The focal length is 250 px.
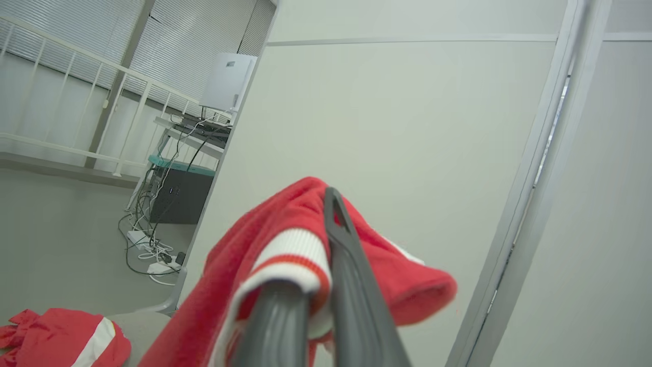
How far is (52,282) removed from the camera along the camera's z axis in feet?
3.279

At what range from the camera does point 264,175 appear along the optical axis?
0.901m

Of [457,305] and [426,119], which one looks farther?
[426,119]

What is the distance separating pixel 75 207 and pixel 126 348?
6.055 ft

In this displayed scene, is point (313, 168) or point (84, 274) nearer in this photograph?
point (313, 168)

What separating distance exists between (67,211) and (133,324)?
5.490 feet

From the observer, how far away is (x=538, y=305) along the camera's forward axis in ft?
1.516

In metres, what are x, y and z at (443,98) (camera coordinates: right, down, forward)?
(0.308, -0.215, 0.643)

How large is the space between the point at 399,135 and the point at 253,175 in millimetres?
535

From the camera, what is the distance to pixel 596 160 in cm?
46.2

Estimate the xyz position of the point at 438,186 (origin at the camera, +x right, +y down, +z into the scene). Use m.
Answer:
(0.281, 0.013, 0.611)

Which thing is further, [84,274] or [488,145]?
[84,274]

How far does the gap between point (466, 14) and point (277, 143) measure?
2.221 feet

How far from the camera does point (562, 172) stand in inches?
19.20

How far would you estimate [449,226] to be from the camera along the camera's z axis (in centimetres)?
58.2

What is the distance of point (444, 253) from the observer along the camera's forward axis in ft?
1.878

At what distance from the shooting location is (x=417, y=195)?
63.1cm
